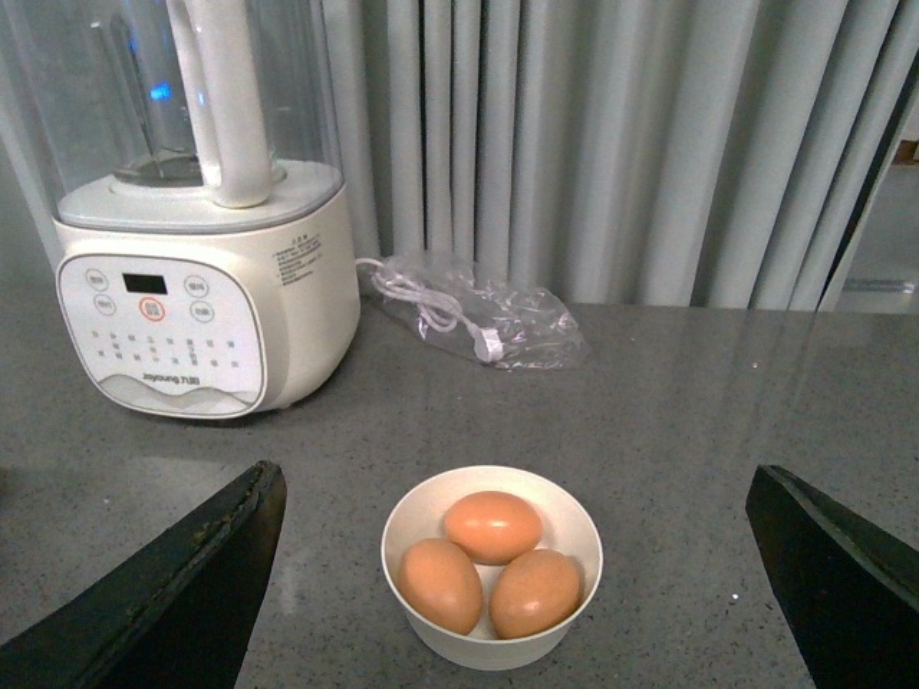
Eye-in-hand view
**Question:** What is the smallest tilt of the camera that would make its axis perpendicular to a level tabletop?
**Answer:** 60°

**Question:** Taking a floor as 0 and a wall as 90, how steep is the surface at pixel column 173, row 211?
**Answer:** 8°

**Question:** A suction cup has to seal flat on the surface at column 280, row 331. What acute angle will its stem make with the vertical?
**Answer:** 90°

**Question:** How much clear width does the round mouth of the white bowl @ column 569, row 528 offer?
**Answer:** 11.0 cm

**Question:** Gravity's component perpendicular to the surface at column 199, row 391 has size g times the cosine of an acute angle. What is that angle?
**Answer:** 89°

